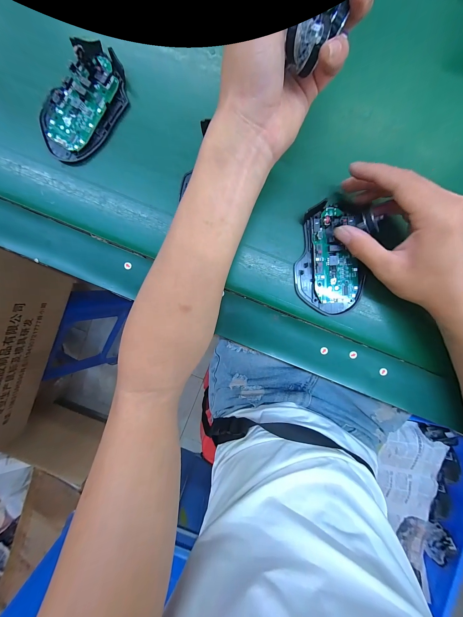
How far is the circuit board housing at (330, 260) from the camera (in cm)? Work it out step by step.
Endpoints: (346, 200), (315, 310)
True size: about 11.9 cm
Size in the image = sqrt((346 - 315)^2 + (310 - 200)^2) = 114 px
Focal length: about 210 px
Distance from the camera = focal length * true size / size in the image = 210 * 11.9 / 114 = 21.9 cm
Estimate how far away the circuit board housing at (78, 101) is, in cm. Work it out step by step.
Endpoints: (110, 47), (62, 162)
True size: about 13.1 cm
Size in the image = sqrt((110 - 62)^2 + (162 - 47)^2) = 125 px
Distance from the camera = focal length * true size / size in the image = 210 * 13.1 / 125 = 22.0 cm
